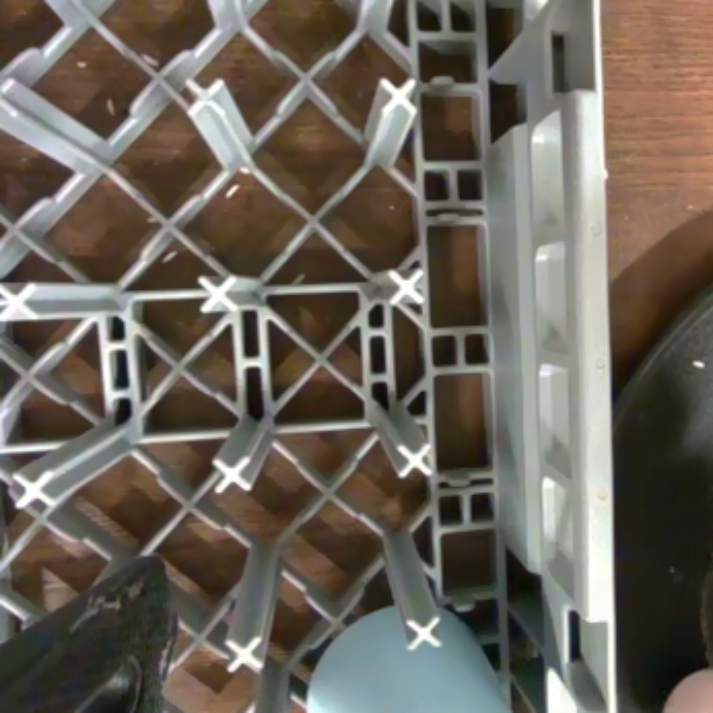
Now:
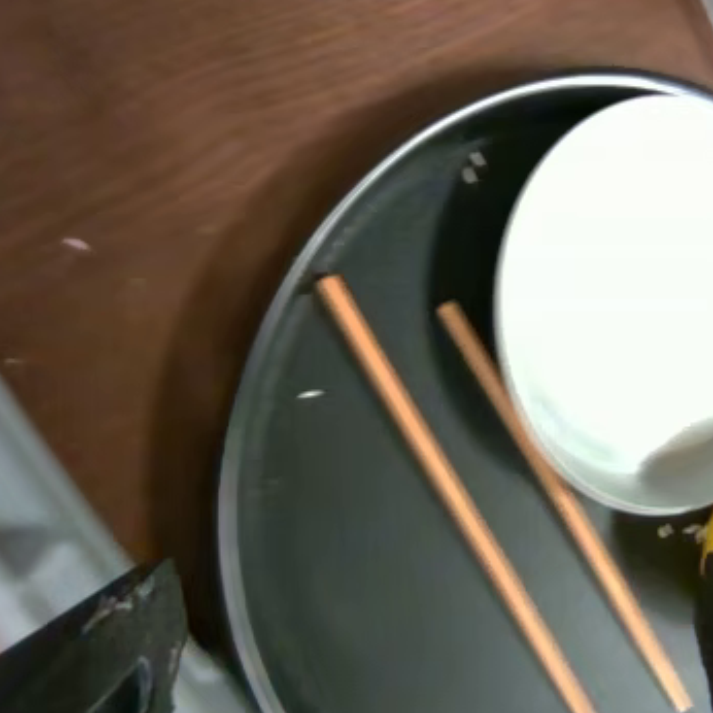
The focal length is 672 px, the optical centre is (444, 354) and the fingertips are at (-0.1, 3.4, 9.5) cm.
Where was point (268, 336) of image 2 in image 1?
[695, 311]
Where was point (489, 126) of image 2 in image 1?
out of view
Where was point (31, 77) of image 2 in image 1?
[635, 45]
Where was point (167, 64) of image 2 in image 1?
out of view
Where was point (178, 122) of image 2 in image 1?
[707, 120]
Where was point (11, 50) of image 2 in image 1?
[633, 22]
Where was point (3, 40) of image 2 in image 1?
[632, 14]
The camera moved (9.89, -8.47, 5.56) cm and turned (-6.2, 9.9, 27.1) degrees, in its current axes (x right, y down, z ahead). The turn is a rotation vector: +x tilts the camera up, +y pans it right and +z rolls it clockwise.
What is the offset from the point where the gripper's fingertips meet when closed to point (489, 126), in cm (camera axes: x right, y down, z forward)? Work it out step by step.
In image 1: out of view, so can't triangulate
Depth ≈ 27.8 cm
Right of the camera = (x - centre x) * depth / focal length = (489 - 444) * 27.8 / 672 = 1.9 cm
Down from the camera = (y - centre y) * depth / focal length = (126 - 354) * 27.8 / 672 = -9.4 cm
Offset = (right, down, depth) - fingertips = (1.9, -9.4, 27.8) - (-0.1, 3.4, 9.5) = (2.0, -12.8, 18.3) cm
Between the fingers? no
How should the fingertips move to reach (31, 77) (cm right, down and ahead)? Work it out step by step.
In image 1: (635, 45)
Lens distortion: small
Without the rotation = (635, 45) rotated by (6.2, -9.9, -27.1) degrees = (342, -70)
Shift in x = 342 - 31 = 311 px
Pixels from centre = 342 - 444 = -102 px
Depth = (focal length * move right - pixels from centre * move ahead) / shift = (672 * 9.89 - (-102) * 5.56) / 311 = (6646.08 - (-567.12)) / 311 = 7213.2 / 311 = 23.2 cm
Right of the camera ≈ -14.4 cm
Down from the camera ≈ -9.7 cm
Offset = (right, down, depth) - fingertips = (-14.4, -9.7, 23.2) - (-0.1, 3.4, 9.5) = (-14.3, -13.1, 13.7) cm
Between the fingers? no
